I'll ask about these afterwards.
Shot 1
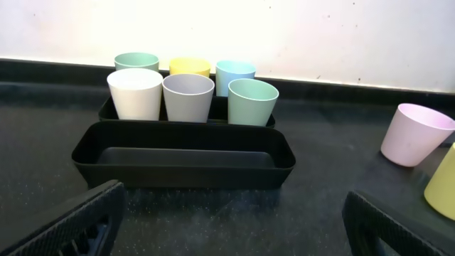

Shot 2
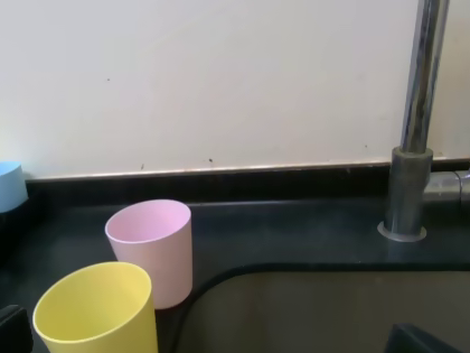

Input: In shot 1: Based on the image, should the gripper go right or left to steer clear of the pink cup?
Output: Left
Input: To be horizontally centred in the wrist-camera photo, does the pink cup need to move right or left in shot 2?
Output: Right
